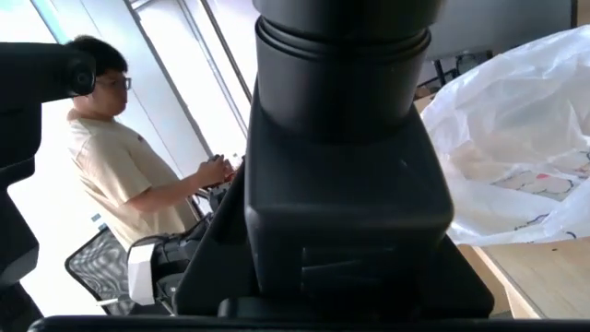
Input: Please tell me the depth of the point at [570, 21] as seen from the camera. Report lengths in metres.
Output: About 0.568 m.
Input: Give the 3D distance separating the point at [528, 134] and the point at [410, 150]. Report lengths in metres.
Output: About 0.511 m.
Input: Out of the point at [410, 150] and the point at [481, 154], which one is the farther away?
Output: The point at [481, 154].
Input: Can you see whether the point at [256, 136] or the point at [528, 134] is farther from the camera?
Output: The point at [528, 134].
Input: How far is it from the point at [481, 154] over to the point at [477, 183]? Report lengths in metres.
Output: About 0.072 m.
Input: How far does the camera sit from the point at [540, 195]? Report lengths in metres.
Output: About 0.351 m.
